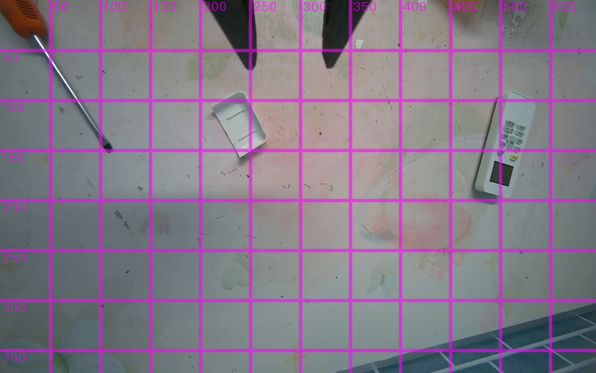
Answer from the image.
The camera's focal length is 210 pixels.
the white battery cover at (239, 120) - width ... 37 mm
